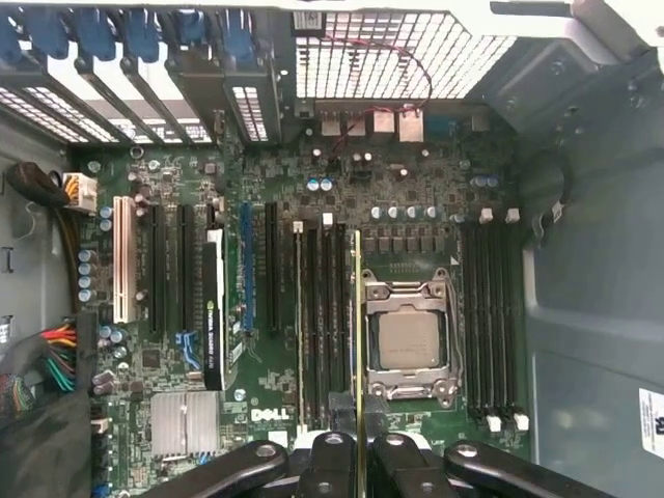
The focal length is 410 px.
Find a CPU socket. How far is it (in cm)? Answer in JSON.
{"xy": [413, 347], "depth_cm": 29.4}
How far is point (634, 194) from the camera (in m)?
0.206
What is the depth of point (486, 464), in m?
0.102
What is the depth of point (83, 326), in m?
0.269
